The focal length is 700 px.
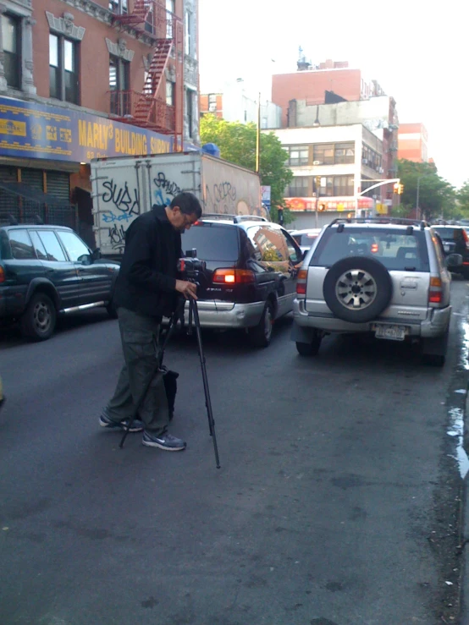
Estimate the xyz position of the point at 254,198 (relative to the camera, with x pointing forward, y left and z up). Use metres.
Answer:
(19.73, -0.56, 3.22)

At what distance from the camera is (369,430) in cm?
625

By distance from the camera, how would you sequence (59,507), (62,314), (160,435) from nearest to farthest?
(59,507) < (160,435) < (62,314)

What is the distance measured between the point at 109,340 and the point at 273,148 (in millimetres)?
43871

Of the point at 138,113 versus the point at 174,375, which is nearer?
the point at 174,375

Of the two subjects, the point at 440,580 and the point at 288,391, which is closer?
the point at 440,580

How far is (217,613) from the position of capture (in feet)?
10.9

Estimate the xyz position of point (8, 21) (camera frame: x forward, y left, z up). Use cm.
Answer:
(1878, 605, 781)

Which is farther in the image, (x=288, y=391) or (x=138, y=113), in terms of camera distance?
(x=138, y=113)

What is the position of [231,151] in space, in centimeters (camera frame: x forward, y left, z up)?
(5175, 22, 1189)

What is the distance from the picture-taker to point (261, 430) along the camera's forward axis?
20.4 feet

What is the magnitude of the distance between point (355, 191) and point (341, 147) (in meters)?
4.68

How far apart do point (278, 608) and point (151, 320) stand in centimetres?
265

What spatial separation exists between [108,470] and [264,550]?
1.63 m

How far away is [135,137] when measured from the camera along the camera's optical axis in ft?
75.3

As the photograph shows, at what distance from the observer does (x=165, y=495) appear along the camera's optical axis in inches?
186

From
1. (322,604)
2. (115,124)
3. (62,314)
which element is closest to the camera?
(322,604)

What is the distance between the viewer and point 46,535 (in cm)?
409

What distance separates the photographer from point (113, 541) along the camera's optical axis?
4027 millimetres

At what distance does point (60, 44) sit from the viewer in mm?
20844

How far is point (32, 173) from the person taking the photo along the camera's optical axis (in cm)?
1977

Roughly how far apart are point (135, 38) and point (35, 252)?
16.3 meters

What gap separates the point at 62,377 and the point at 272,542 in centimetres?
462
